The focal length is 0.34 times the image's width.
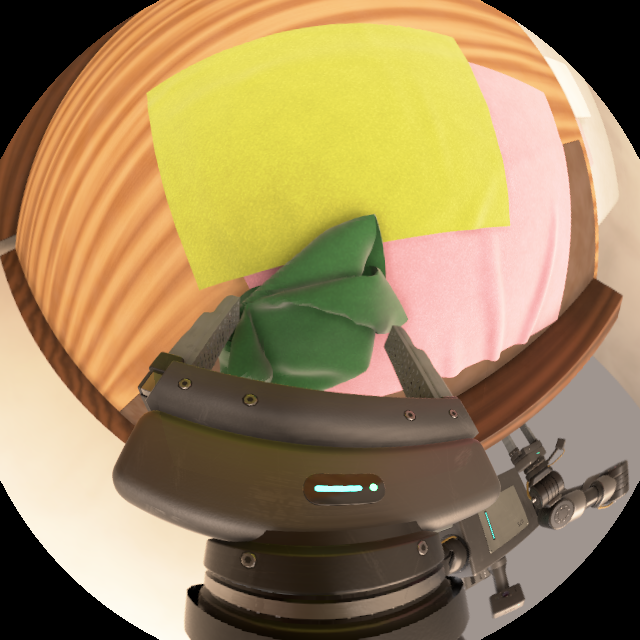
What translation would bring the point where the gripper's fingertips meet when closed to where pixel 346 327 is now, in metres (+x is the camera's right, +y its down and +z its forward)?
(0.024, 0.004, 0.018)

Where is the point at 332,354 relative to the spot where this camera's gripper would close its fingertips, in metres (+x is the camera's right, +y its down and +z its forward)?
(0.013, 0.027, 0.031)

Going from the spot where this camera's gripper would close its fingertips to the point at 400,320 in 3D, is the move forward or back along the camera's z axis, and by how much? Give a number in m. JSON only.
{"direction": "forward", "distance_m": 0.034}

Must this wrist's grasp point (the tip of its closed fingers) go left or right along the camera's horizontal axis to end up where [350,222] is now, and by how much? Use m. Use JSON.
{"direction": "right", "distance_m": 0.024}

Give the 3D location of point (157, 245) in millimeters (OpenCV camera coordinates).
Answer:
(-159, -73, 160)

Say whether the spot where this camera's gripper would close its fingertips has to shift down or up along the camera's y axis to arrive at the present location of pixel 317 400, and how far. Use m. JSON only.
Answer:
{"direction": "down", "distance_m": 0.022}

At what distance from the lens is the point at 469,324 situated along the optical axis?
20.9 cm

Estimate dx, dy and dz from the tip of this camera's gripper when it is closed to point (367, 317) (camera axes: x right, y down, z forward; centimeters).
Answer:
(3.7, -0.4, 0.0)

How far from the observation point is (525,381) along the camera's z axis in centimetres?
20.5

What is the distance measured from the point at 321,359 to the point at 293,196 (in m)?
0.14

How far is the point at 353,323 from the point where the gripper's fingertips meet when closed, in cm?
3.3

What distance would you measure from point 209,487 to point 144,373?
322 millimetres

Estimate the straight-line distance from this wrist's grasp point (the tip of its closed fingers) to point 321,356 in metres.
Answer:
0.04

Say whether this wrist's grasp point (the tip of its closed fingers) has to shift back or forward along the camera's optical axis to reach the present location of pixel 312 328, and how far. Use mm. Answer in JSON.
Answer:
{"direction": "forward", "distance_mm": 23}

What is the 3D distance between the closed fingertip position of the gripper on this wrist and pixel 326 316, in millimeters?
18

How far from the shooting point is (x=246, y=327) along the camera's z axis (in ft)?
0.53

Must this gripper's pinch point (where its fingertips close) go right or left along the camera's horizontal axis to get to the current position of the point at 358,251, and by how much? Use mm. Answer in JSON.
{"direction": "right", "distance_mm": 29}

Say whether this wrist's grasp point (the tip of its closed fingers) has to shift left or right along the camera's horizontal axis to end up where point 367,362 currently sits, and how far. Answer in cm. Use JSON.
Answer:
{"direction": "right", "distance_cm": 4.5}

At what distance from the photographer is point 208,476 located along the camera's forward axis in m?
0.03

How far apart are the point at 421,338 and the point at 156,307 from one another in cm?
29.5
